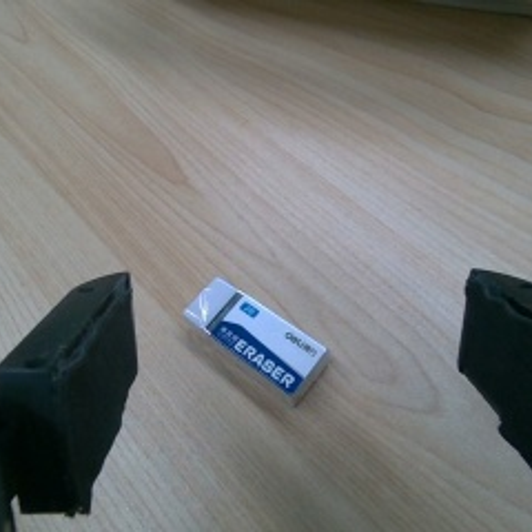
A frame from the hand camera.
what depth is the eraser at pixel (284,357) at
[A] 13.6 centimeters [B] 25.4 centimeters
A
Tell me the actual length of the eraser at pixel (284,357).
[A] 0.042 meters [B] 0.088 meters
A
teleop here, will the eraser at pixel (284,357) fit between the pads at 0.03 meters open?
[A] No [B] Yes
B
